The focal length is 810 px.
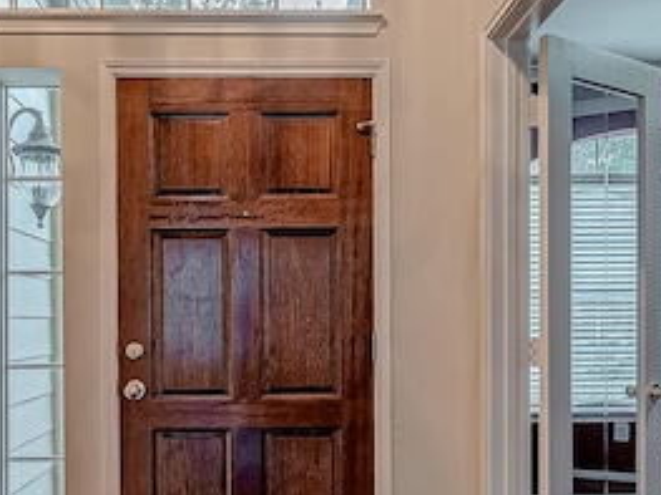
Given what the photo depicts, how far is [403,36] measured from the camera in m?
2.93

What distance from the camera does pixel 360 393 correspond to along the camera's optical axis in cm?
282

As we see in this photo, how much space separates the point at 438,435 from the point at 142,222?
1273 millimetres

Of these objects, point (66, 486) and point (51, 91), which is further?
point (51, 91)

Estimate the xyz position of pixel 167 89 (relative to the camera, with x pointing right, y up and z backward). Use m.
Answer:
(-0.58, 0.54, -2.86)

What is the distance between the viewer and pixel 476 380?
8.70 ft

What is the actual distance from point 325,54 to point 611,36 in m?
2.31

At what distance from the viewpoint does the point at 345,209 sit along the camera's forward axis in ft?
9.39

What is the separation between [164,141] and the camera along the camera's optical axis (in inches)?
112

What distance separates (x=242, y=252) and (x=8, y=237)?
883 mm

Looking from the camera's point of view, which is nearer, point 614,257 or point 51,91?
point 614,257

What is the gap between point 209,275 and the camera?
9.28 feet

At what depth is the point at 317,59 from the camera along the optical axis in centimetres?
291

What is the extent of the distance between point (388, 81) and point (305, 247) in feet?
2.09

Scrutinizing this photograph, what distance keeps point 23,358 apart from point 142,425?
57 cm

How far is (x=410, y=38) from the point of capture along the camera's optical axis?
2.93 m

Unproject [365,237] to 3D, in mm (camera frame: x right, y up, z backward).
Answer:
(115, 26, -2860)

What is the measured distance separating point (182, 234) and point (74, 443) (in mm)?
827

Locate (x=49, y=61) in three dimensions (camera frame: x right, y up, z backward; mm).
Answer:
(-991, 643, -2843)

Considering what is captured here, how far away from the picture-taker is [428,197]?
2869 mm
